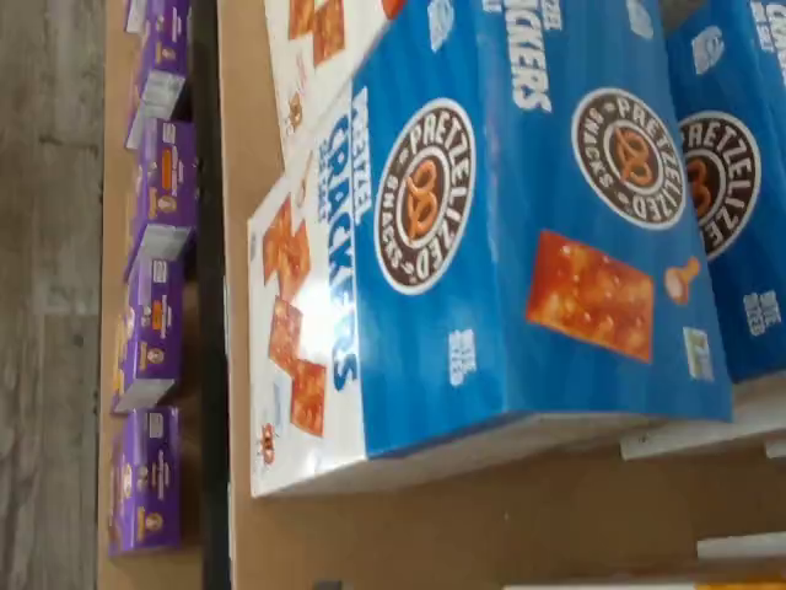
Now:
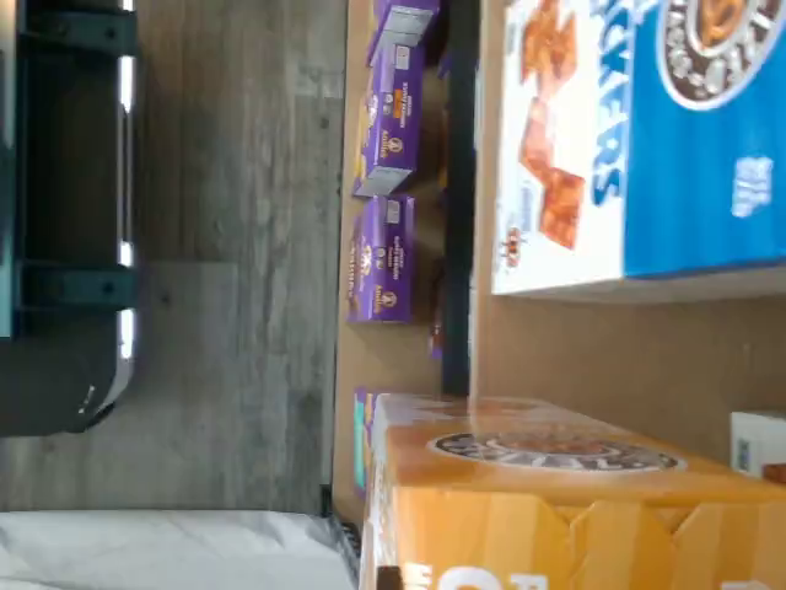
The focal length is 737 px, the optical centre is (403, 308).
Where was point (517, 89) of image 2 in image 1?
[262, 289]
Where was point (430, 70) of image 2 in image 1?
[188, 283]
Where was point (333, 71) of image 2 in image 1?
[87, 289]
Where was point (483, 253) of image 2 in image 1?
[239, 456]
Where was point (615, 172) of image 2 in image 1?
[352, 357]
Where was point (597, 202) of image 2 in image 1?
[339, 387]
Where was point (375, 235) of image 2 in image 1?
[136, 453]
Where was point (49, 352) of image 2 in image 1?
out of view
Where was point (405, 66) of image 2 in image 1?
[163, 280]
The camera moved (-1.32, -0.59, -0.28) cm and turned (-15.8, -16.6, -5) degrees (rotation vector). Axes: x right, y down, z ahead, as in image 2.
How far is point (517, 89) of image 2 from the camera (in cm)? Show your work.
Same point in image 1: (262, 289)
Lens distortion: small
Without the rotation = (262, 289) rotated by (15.8, 16.6, 5) degrees = (489, 76)
Parallax in x = 489 − 517 = -28 px
Pixels from centre = 489 − 403 = 86 px
Depth = (focal length × move right − pixels from centre × move ahead) ÷ parallax = (737 × (-1.32) − 86 × (-0.28)) ÷ (-28) = (-972.84 − (-24.08)) ÷ (-28) = -948.76 ÷ (-28) = 33.9 cm
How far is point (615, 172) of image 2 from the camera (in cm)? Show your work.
Same point in image 1: (352, 357)
Lens distortion: small
Without the rotation = (352, 357) rotated by (15.8, 16.6, 5) degrees = (576, 154)
Parallax in x = 576 − 615 = -39 px
Pixels from centre = 576 − 403 = 173 px
Depth = (focal length × move right − pixels from centre × move ahead) ÷ parallax = (737 × (-1.32) − 173 × (-0.28)) ÷ (-39) = (-972.84 − (-48.44)) ÷ (-39) = -924.4 ÷ (-39) = 23.7 cm
